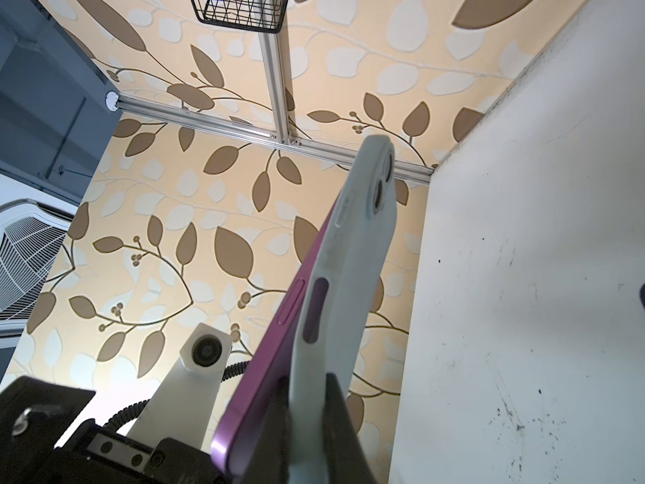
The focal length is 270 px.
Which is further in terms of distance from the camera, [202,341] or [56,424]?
[202,341]

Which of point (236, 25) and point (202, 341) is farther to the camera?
point (236, 25)

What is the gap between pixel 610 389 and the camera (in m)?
0.217

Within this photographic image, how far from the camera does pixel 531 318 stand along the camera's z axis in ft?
0.999

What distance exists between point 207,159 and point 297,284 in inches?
31.65

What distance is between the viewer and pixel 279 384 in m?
0.086

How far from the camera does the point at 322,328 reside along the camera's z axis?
8.3cm

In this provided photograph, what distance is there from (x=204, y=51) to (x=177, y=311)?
1.916 feet

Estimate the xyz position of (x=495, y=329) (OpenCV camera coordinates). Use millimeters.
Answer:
(215, 103, 355)

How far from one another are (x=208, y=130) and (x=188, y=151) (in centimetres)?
8.7

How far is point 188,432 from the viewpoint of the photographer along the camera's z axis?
0.185 meters

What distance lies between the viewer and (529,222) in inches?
13.38

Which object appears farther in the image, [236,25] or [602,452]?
[236,25]

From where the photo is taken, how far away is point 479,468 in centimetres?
33.0

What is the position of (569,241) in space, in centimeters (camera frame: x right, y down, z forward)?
(24.1, -0.1, 28.0)

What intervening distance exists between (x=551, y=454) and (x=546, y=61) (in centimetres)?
43.1

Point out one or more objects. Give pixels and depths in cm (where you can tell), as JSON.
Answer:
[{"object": "purple phone", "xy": [274, 335], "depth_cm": 9.1}, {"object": "pale blue-grey phone case", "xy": [354, 293]}]

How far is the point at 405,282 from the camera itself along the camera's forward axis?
0.737 meters
